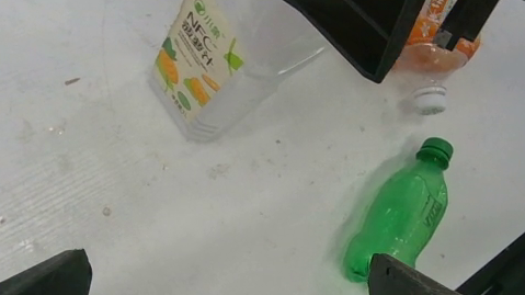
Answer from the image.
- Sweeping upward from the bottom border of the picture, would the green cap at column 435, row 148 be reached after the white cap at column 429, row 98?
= no
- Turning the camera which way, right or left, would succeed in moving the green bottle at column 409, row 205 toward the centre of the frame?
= right
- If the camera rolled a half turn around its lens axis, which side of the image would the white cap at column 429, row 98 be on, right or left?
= left
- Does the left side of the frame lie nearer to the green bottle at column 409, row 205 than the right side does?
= no
